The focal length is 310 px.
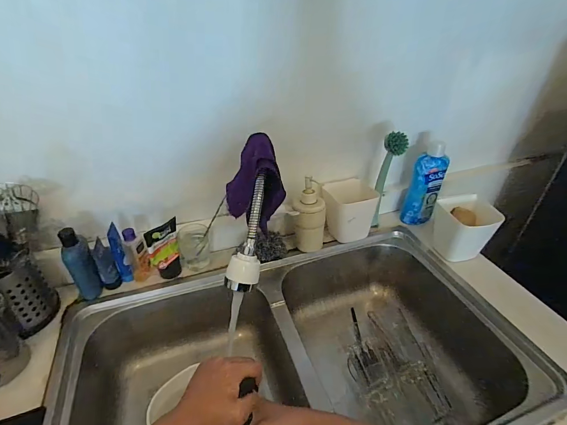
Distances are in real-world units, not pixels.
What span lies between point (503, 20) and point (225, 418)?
103.0cm

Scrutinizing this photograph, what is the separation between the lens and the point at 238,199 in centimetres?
51.6

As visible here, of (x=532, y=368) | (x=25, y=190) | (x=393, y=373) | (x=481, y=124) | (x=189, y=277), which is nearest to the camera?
(x=25, y=190)

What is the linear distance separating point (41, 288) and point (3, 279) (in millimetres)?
84

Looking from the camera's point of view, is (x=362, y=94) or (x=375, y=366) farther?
(x=362, y=94)

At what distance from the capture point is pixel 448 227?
72.2 cm

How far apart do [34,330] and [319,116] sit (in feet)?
2.368

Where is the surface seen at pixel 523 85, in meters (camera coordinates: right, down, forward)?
(0.646, -0.344, 0.838)

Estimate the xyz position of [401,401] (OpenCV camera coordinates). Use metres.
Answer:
(0.228, 0.367, 0.603)

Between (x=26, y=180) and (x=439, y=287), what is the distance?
2.847 ft

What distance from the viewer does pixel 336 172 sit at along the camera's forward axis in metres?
0.808

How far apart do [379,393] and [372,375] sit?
1.55 inches

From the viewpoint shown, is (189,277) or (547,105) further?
(547,105)

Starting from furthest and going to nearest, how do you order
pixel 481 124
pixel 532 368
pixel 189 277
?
pixel 481 124, pixel 189 277, pixel 532 368

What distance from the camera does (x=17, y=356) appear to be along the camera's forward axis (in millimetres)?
507

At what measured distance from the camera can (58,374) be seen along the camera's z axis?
0.513 m

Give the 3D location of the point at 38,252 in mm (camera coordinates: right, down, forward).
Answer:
(-491, 80, 623)

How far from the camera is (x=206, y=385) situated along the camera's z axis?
369mm

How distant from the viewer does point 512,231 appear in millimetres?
1019

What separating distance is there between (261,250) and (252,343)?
0.215 metres

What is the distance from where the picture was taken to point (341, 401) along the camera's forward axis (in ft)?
2.193

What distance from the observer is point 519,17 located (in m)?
0.768

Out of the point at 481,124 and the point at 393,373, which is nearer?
the point at 393,373
